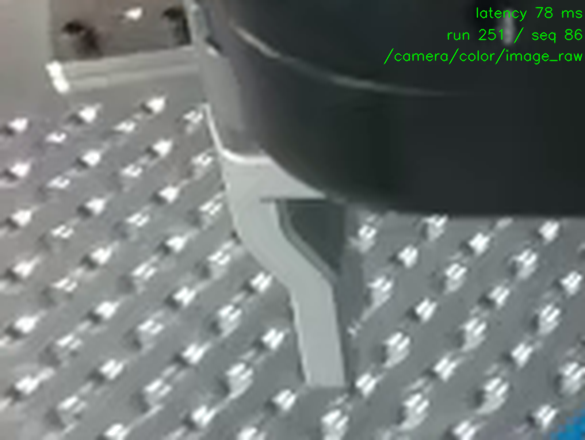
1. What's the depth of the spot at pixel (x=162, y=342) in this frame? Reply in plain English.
The distance from the camera to the spot at pixel (x=162, y=342) is 30.2 cm.
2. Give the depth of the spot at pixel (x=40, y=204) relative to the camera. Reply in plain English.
The distance from the camera to the spot at pixel (x=40, y=204) is 34.2 cm.
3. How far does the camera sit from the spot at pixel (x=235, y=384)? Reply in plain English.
The scene depth at the spot at pixel (x=235, y=384) is 29.3 cm.
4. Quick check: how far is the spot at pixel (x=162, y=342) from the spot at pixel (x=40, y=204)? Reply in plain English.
The real-world distance between the spot at pixel (x=162, y=342) and the spot at pixel (x=40, y=204) is approximately 6.5 cm.
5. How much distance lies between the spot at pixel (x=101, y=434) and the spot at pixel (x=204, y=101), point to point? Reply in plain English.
The 3D distance between the spot at pixel (x=101, y=434) and the spot at pixel (x=204, y=101) comes to 12.2 cm.
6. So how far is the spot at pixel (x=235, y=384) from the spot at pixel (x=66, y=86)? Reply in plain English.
The vector from the spot at pixel (x=235, y=384) to the spot at pixel (x=66, y=86) has a length of 12.9 cm.
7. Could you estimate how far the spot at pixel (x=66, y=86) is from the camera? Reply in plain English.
From the viewpoint of this photo, the spot at pixel (x=66, y=86) is 37.8 cm away.
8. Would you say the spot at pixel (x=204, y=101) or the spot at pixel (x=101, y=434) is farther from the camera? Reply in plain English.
Of the spot at pixel (x=204, y=101) and the spot at pixel (x=101, y=434), the more distant from the viewpoint is the spot at pixel (x=204, y=101).
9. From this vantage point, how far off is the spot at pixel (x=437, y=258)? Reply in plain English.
The spot at pixel (x=437, y=258) sits 31.2 cm from the camera.
